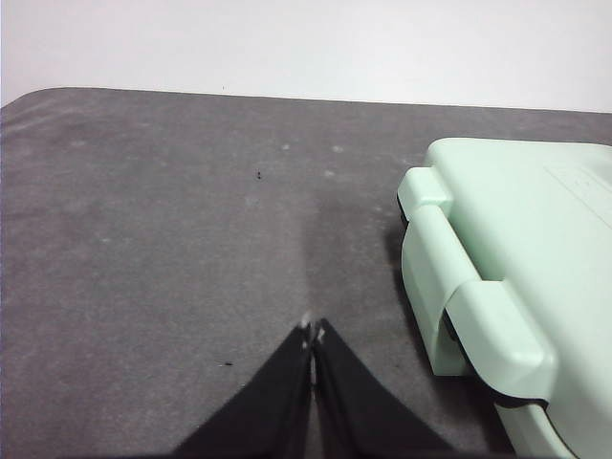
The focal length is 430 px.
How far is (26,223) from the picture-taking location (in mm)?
360

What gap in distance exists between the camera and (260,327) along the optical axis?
0.280m

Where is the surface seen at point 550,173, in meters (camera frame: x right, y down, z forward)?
(0.158, -0.038, 0.292)

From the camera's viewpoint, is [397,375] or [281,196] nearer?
[397,375]

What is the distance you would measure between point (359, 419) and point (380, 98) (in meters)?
0.683

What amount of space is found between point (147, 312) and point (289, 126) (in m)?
0.364

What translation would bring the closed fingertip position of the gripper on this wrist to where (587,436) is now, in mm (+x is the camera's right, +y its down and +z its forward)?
(97, 44, 32)

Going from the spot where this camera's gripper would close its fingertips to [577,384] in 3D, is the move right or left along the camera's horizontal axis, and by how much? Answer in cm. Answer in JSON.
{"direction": "right", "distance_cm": 9.6}

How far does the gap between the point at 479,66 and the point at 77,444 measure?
0.703 metres

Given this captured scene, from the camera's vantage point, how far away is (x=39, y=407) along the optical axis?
22.5cm

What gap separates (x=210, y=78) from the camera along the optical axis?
669 mm

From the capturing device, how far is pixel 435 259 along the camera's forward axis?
0.240m

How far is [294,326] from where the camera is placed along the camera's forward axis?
283 millimetres

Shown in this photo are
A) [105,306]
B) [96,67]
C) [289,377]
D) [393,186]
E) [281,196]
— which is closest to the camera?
[289,377]

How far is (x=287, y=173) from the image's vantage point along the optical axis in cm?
46.6

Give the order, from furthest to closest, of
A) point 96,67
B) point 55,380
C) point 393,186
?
point 96,67, point 393,186, point 55,380

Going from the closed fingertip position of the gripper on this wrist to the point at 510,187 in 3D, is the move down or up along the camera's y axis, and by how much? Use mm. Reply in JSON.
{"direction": "up", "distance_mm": 56}

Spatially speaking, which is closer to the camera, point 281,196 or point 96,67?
point 281,196

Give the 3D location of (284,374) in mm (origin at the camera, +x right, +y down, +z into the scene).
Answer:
(-6, 30, 89)

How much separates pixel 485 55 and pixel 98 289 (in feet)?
2.099

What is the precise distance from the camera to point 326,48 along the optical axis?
656 mm

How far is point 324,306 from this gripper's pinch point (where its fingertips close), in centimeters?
17.9

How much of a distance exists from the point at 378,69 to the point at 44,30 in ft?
1.599

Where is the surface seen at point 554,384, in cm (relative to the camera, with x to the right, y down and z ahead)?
(9.4, 6.1, 17.1)

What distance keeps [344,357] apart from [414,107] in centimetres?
65.0

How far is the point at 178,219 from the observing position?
379 millimetres

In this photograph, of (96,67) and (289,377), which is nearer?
(289,377)
